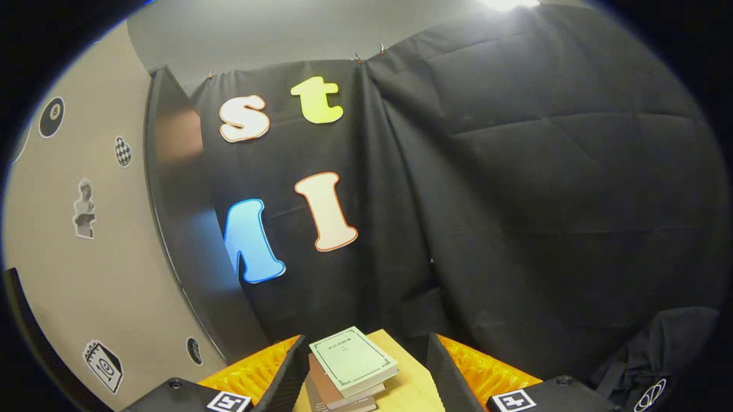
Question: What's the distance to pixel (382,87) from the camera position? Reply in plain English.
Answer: Relative to the camera, pixel (382,87) sits at a depth of 17.4 inches.

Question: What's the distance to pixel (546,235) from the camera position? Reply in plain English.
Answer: Relative to the camera, pixel (546,235) sits at a depth of 10.1 inches.

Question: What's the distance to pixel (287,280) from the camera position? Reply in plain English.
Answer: Relative to the camera, pixel (287,280) sits at a depth of 14.5 inches.

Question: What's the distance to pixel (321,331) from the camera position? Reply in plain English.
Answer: Relative to the camera, pixel (321,331) sits at a depth of 14.8 inches.

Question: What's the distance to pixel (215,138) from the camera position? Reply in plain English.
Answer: Relative to the camera, pixel (215,138) sits at a depth of 13.6 inches.

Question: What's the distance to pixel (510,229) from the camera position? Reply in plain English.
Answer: Relative to the camera, pixel (510,229) sits at a depth of 11.6 inches.

